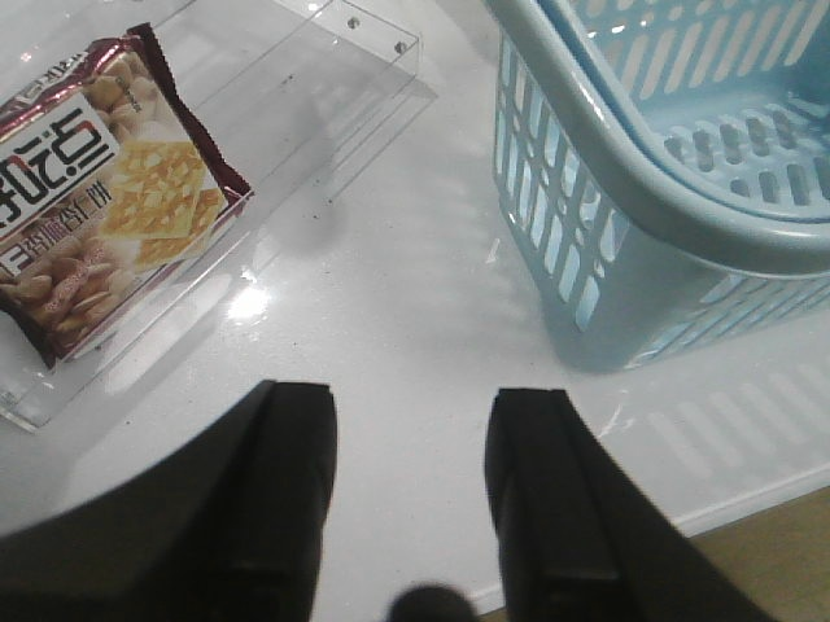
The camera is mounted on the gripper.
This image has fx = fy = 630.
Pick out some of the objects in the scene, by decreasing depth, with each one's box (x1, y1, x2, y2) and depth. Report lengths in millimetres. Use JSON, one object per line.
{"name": "clear acrylic tray", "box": [0, 0, 419, 429], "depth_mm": 469}
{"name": "brown snack package", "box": [0, 25, 250, 367], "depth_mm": 317}
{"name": "blue plastic basket", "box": [485, 0, 830, 368], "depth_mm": 202}

